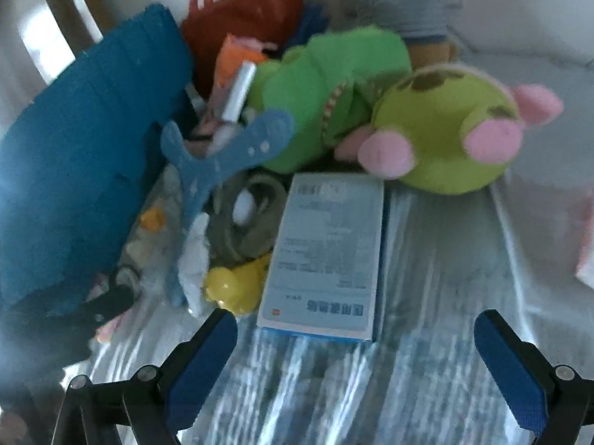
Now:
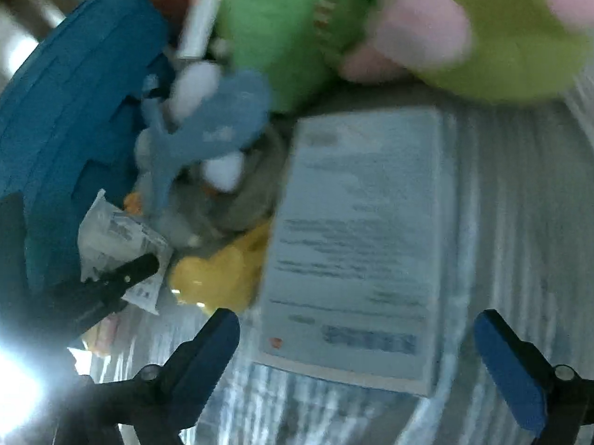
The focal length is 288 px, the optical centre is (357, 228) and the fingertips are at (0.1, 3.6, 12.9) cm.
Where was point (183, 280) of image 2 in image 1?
[215, 283]
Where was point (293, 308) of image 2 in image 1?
[288, 290]
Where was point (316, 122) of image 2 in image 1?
[308, 177]
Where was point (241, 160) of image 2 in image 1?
[253, 203]
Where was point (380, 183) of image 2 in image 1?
[345, 220]
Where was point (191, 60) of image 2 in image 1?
[228, 122]
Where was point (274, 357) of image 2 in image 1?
[273, 321]
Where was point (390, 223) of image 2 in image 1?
[349, 243]
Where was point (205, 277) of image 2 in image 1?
[230, 283]
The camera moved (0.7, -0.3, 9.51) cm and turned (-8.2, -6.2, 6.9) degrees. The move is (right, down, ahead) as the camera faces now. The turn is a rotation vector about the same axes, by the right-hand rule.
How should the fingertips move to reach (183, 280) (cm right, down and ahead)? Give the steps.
Same point in image 1: (215, 283)
Lens distortion: noticeable, but triangulation still works here
Without the rotation = (215, 283) rotated by (8.2, 6.2, -6.9) degrees = (259, 253)
Disparity in x = 259 − 183 = 76 px
Pixels from centre = 259 − 357 = -98 px
Depth = (focal length × move right − pixels from centre × move ahead) / disparity = (288 × 0.7 − (-98) × 9.51) / 76 = (201.6 − (-931.98)) / 76 = 1133.58 / 76 = 14.9 cm
Right of the camera ≈ -10.5 cm
Down from the camera ≈ 3.2 cm
From the fingertips = (right, down, depth) − fingertips = (-10.5, 3.2, 14.9) − (0.1, 3.6, 12.9) = (-10.6, -0.4, 2.0) cm
If I closed now, would that point be between the fingertips? no
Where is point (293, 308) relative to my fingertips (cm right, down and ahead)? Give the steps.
Same point in image 1: (288, 290)
Lens distortion: too large to triangulate
Depth ≈ 14.0 cm
Right of the camera ≈ -3.2 cm
Down from the camera ≈ 4.1 cm
From the fingertips = (right, down, depth) − fingertips = (-3.2, 4.1, 14.0) − (0.1, 3.6, 12.9) = (-3.3, 0.5, 1.1) cm
If I closed now, would that point be between the fingertips? maybe
